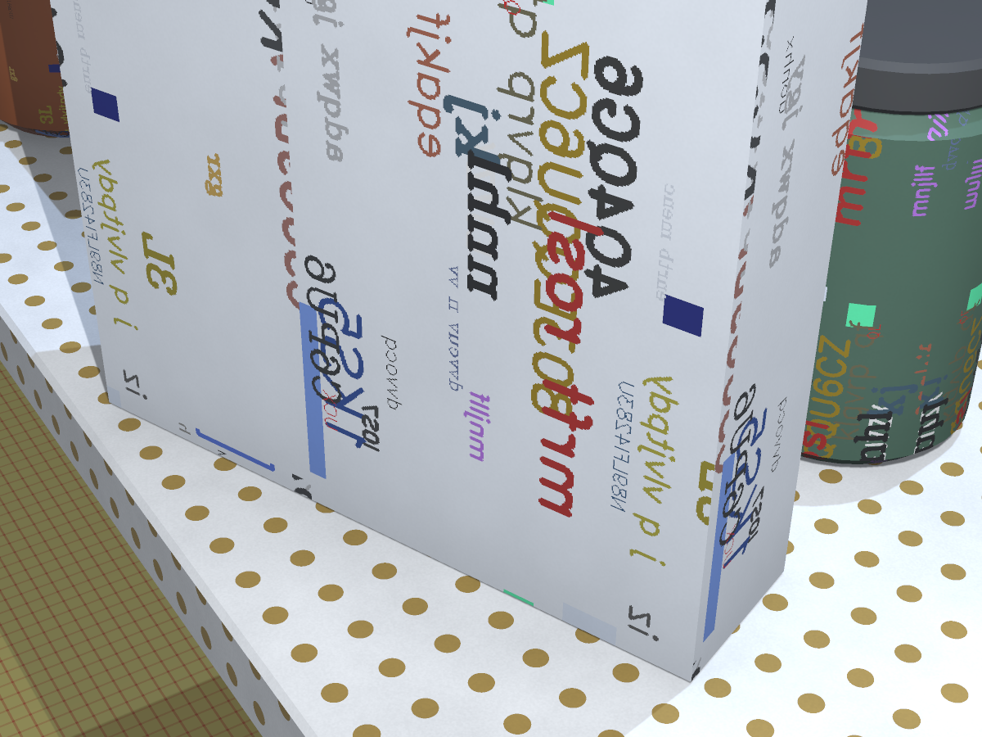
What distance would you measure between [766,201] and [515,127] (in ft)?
0.199

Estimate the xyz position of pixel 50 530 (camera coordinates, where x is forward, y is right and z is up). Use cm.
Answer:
(150.3, -39.7, -14.6)

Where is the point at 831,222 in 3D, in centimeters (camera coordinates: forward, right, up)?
(40.8, 8.3, 3.6)

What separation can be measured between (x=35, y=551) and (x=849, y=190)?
1156 millimetres

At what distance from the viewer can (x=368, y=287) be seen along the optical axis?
0.440 metres

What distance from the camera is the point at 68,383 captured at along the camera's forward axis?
54.9cm

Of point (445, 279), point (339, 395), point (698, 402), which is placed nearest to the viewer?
point (698, 402)

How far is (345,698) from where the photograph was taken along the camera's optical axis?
434 mm

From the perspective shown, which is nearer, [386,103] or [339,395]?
[386,103]

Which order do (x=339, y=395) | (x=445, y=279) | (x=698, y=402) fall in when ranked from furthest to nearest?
1. (x=339, y=395)
2. (x=445, y=279)
3. (x=698, y=402)

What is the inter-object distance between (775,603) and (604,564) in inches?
2.31

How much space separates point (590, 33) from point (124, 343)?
0.218m

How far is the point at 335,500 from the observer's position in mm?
493

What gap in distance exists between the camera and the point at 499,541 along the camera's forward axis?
45.7 centimetres

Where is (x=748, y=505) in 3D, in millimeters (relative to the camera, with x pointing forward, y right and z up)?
(429, 66, -35)

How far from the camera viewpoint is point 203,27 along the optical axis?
430mm

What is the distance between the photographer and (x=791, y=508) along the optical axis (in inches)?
18.15

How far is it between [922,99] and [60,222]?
33.9cm

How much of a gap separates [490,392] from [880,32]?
0.147m

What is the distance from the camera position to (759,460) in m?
0.424

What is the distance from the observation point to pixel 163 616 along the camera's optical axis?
1413 millimetres

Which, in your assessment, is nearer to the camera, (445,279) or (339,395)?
(445,279)

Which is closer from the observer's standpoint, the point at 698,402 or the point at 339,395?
the point at 698,402
